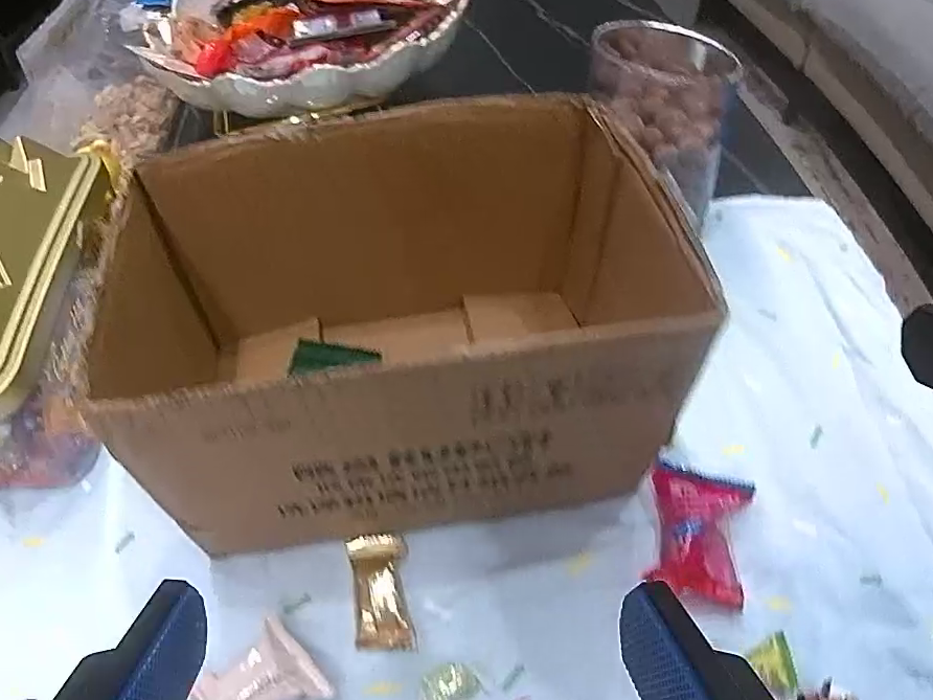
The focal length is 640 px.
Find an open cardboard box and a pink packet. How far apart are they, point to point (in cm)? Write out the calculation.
Open cardboard box: at (422, 463), depth ≈ 26.0 cm
Pink packet: at (265, 682), depth ≈ 27.4 cm
Gap in the image plane ≈ 12.6 cm
Depth gap = 27.4 − 26.0 = 1.4 cm
Distance = √(gap in the image plane² + depth gap²) = √(12.6² + 1.4²) = 12.7 cm
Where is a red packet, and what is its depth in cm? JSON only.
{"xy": [699, 536], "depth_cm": 28.9}
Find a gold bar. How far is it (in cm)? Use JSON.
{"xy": [382, 604], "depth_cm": 30.8}
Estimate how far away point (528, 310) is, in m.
0.390
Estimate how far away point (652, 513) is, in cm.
32.8
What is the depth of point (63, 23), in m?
0.420
